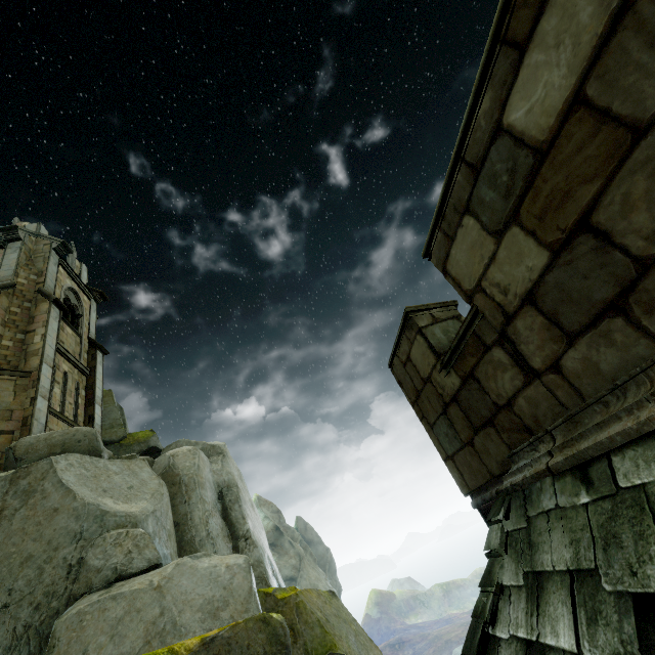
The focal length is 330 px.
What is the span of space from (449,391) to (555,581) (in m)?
1.79

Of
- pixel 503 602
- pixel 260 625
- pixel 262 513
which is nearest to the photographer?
pixel 503 602

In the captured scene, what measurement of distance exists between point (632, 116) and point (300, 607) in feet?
47.2

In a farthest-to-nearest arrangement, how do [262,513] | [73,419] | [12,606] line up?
[262,513] → [73,419] → [12,606]

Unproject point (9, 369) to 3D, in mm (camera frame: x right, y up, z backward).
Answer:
(-12834, -1715, -13227)

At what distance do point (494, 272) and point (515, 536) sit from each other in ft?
6.58

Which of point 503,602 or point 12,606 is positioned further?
point 12,606

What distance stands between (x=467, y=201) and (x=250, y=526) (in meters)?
17.4

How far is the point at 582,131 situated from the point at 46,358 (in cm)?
1885

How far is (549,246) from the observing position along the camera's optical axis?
2.02 m

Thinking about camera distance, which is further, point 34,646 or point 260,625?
point 34,646

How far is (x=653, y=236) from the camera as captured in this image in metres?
1.51

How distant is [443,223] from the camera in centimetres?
287

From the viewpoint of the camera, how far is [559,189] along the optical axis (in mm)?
1852

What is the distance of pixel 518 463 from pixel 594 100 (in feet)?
8.34

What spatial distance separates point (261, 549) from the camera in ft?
50.9

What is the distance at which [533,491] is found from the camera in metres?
2.35

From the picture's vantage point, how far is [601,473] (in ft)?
5.82

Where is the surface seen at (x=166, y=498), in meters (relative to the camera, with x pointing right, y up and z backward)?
(-5.77, -6.13, -11.72)

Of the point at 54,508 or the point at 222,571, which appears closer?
the point at 222,571

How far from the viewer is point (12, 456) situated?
1087 cm

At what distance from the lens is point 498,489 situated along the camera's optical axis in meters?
2.84

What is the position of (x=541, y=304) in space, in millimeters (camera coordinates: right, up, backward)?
(1416, 152, -2162)
